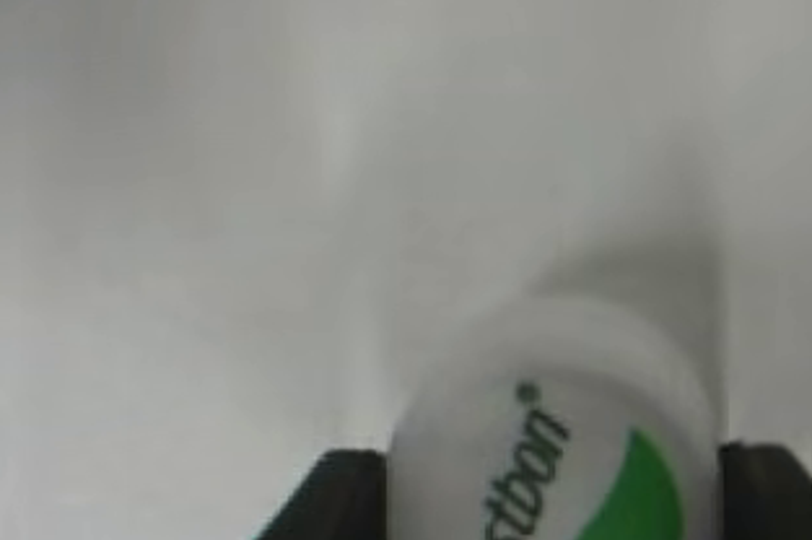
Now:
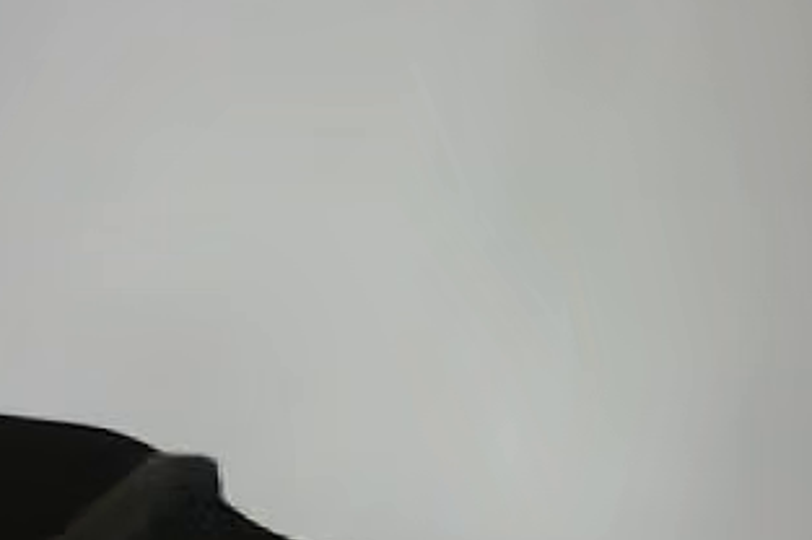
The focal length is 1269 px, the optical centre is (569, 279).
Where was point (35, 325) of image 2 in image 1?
out of view
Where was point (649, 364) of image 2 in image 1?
out of view
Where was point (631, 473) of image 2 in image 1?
out of view
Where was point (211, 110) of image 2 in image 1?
out of view
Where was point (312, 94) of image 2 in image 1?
out of view
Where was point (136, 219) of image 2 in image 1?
out of view
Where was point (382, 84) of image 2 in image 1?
out of view
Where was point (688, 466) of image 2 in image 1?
out of view
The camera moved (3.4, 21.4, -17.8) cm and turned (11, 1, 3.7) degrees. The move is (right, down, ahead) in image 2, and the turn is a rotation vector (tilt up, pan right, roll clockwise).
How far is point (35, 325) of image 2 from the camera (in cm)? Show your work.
Match in image 1: out of view, so can't triangulate
Depth ≈ 32.5 cm
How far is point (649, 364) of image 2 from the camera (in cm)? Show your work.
Match in image 1: out of view, so can't triangulate
Depth ≈ 32.1 cm
